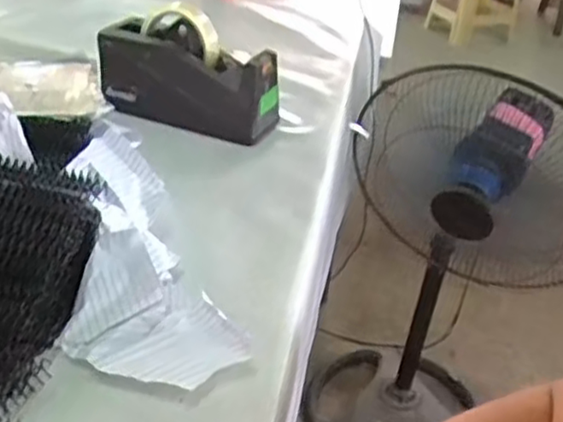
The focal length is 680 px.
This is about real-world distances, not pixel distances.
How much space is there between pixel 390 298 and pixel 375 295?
36 mm

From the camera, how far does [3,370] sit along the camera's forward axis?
0.415m

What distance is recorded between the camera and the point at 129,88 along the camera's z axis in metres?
0.748

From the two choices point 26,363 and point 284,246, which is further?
point 284,246

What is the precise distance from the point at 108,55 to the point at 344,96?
11.36 inches

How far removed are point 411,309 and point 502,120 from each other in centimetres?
70.1

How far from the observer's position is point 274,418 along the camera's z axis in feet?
1.441

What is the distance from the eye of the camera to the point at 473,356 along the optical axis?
1.448 meters

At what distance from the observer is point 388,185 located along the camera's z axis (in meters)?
1.087

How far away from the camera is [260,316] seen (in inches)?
19.98

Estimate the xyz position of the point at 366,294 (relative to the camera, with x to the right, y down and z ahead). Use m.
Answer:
(0.196, 0.193, 1.572)

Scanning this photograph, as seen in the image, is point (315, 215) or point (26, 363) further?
point (315, 215)

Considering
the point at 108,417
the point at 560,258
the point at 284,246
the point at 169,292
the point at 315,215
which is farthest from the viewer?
the point at 560,258

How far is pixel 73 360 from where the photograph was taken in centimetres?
45.7

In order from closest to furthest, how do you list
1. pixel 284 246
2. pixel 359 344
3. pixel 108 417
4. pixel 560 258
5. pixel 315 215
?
pixel 108 417 < pixel 284 246 < pixel 315 215 < pixel 560 258 < pixel 359 344

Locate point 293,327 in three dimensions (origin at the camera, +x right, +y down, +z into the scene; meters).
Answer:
(0.009, 0.088, 0.512)

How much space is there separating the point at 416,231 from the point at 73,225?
0.739m

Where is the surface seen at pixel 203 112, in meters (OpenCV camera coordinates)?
(-0.084, -0.106, 0.735)

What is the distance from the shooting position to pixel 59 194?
0.512 metres

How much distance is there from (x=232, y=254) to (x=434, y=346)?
3.252 feet

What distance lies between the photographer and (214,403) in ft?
1.419

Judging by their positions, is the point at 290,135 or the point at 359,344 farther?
the point at 359,344

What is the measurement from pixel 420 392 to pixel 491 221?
1.809 feet
